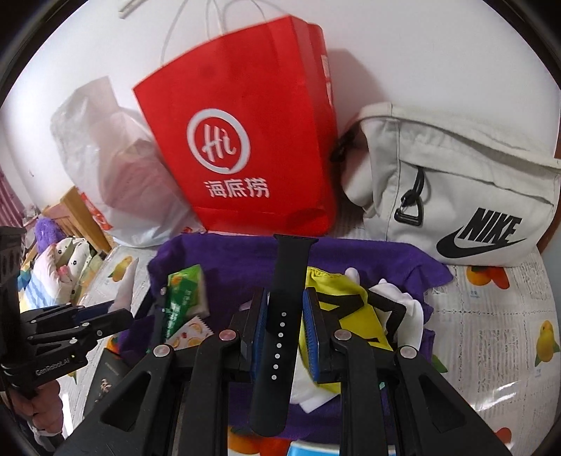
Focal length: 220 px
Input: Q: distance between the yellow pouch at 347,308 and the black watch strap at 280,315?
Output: 3.0 inches
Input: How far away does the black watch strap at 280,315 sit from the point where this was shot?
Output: 4.7 inches
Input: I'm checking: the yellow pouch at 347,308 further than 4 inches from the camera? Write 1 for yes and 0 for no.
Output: 1
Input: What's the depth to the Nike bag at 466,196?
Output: 6.2 inches
